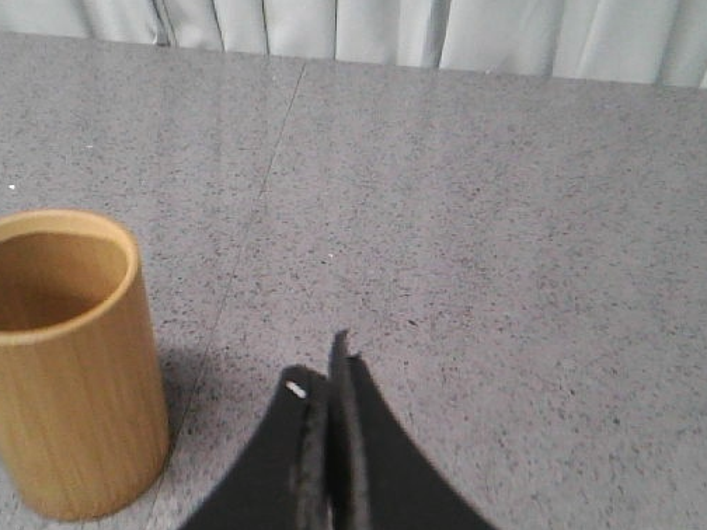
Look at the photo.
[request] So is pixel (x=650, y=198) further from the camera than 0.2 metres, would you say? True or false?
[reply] True
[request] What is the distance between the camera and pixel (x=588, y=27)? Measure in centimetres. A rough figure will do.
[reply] The camera is 68 centimetres from pixel (x=588, y=27).
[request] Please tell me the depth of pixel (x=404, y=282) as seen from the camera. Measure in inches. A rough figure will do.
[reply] Roughly 19 inches.
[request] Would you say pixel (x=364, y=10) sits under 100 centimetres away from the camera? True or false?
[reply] True
